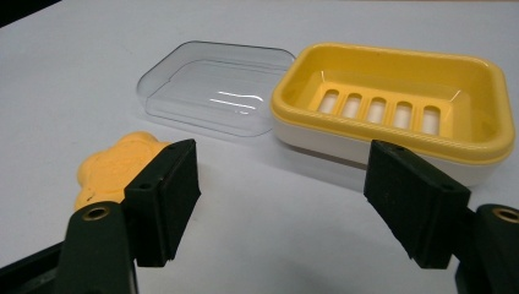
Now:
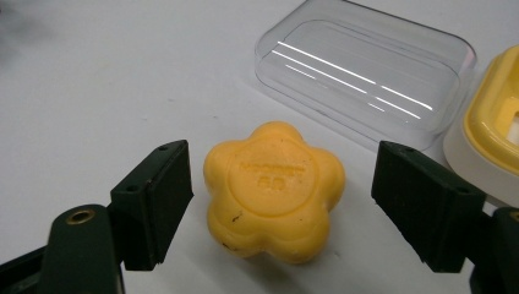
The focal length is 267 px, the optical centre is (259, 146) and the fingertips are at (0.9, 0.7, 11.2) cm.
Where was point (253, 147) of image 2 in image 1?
[112, 151]
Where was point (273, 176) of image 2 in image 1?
[122, 165]
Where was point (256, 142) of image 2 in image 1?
[115, 147]
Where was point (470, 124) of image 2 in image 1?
[272, 103]
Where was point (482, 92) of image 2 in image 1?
[281, 81]
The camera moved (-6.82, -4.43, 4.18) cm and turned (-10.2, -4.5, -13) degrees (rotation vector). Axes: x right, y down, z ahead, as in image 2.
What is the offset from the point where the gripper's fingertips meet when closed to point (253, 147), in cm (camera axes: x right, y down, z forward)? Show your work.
Same point in image 1: (112, 151)
Lens distortion: small
Corrected for the turn = (112, 151) rotated by (10.2, 4.5, 13) degrees = (143, 74)
Disparity in x = 143 - 253 = -110 px
Pixels from centre = 143 - 259 = -116 px
Depth = (focal length * move right - pixels from centre * move ahead) / disparity = (267 * (-6.82) - (-116) * 4.18) / (-110) = (-1820.94 - (-484.88)) / (-110) = -1336.06 / (-110) = 12.1 cm
Right of the camera = (x - centre x) * depth / focal length = (253 - 259) * 12.1 / 267 = -0.3 cm
Down from the camera = (y - centre y) * depth / focal length = (147 - 146) * 12.1 / 267 = 0.0 cm
Offset = (right, down, depth) - fingertips = (-0.3, 0.0, 12.1) - (0.9, 0.7, 11.2) = (-1.2, -0.7, 0.9) cm
Between the fingers? maybe
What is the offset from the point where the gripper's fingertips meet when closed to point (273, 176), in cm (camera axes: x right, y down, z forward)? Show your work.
Same point in image 1: (122, 165)
Lens distortion: small
Corrected for the turn = (122, 165) rotated by (10.2, 4.5, 13) degrees = (150, 90)
Disparity in x = 150 - 273 = -123 px
Pixels from centre = 150 - 259 = -109 px
Depth = (focal length * move right - pixels from centre * move ahead) / disparity = (267 * (-6.82) - (-109) * 4.18) / (-123) = (-1820.94 - (-455.62)) / (-123) = -1365.32 / (-123) = 11.1 cm
Right of the camera = (x - centre x) * depth / focal length = (273 - 259) * 11.1 / 267 = 0.6 cm
Down from the camera = (y - centre y) * depth / focal length = (176 - 146) * 11.1 / 267 = 1.2 cm
Offset = (right, down, depth) - fingertips = (0.6, 1.2, 11.1) - (0.9, 0.7, 11.2) = (-0.3, 0.5, -0.1) cm
Between the fingers? yes
